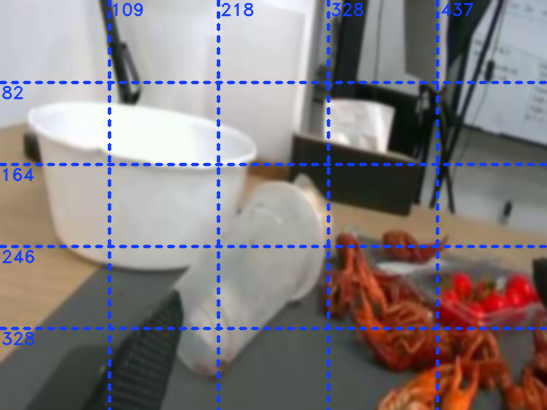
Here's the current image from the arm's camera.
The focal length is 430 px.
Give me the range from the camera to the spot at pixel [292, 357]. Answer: 343 millimeters
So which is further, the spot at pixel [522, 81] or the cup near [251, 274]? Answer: the spot at pixel [522, 81]
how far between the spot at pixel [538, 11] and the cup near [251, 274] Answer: 2742 millimeters
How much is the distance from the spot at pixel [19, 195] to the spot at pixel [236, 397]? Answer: 399 millimeters
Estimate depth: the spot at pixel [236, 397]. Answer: 296 millimeters
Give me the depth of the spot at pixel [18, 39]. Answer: 858 millimeters
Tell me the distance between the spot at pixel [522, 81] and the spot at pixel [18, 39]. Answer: 2566 millimeters
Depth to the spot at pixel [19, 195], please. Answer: 553 millimeters
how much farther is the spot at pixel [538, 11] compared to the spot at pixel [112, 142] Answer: 1833 millimeters
